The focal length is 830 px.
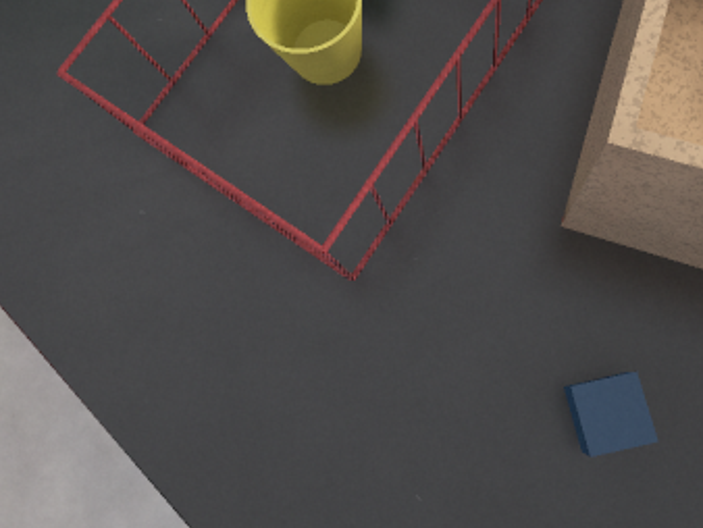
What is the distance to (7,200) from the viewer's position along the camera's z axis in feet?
2.210

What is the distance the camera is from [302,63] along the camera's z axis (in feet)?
1.917

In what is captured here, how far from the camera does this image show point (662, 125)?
0.606m

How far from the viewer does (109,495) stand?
125.5 centimetres

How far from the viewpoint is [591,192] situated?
0.491m
